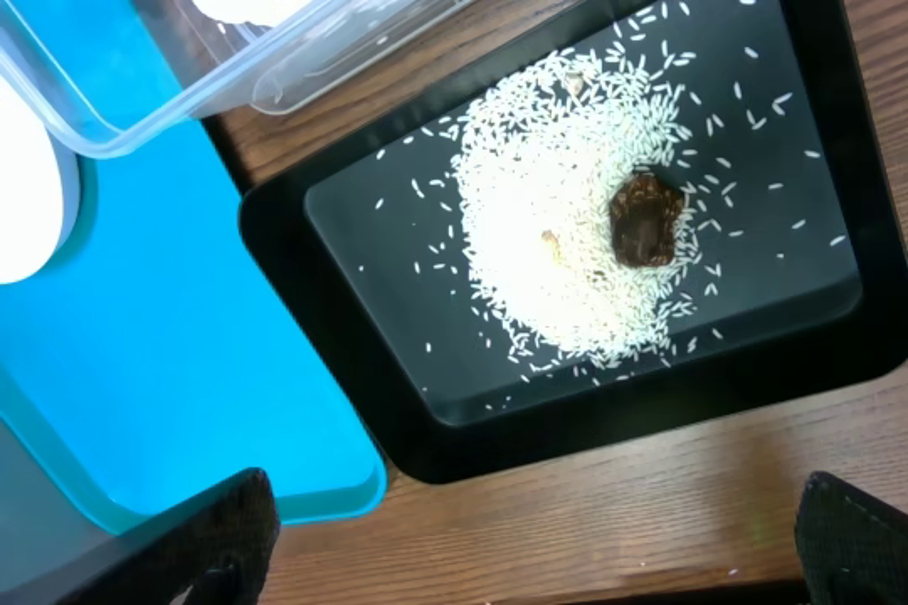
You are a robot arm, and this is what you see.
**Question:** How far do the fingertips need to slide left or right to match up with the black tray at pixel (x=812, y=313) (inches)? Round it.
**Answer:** 5 inches to the right, more or less.

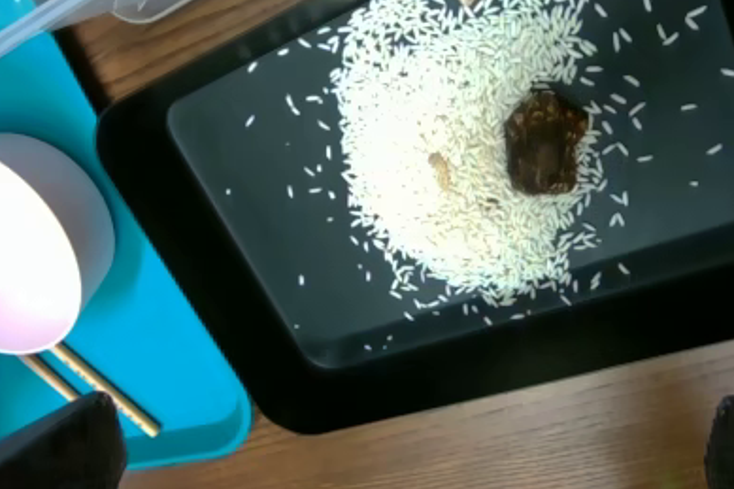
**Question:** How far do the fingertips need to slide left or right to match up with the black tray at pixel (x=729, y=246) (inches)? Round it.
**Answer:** 5 inches to the right, more or less.

